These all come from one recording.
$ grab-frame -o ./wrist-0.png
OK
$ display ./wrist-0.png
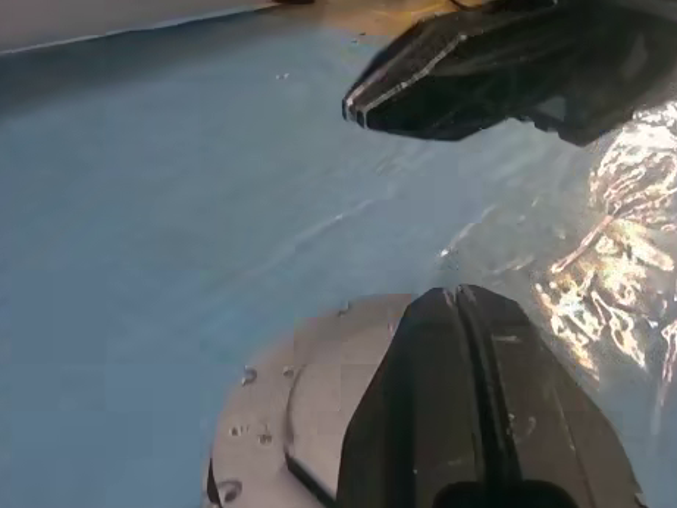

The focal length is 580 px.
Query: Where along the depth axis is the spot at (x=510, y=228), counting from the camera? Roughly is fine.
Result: 0.31 meters.
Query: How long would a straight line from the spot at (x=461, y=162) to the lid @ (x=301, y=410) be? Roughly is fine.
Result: 0.28 meters.
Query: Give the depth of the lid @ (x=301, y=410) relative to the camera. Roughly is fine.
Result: 0.14 meters.
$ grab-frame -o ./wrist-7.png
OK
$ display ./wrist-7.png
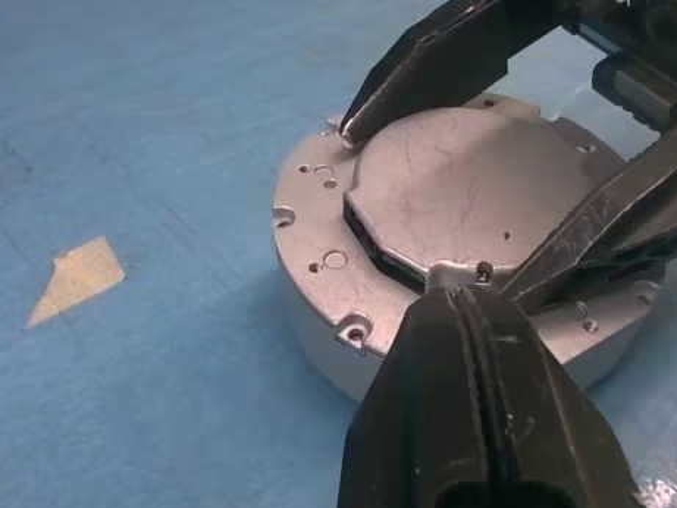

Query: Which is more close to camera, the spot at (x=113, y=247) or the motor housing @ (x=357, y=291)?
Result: The motor housing @ (x=357, y=291).
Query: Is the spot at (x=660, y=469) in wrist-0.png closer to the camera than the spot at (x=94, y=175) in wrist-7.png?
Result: Yes.
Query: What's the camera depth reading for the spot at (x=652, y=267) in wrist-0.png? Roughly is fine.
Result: 0.28 meters.
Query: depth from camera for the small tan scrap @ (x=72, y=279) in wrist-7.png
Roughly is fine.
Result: 0.19 meters.
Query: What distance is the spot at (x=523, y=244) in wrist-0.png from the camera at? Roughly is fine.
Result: 0.30 meters.
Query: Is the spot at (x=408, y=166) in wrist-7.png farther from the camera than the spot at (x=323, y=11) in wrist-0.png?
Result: No.
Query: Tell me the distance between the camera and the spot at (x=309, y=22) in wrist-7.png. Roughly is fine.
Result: 0.33 meters.
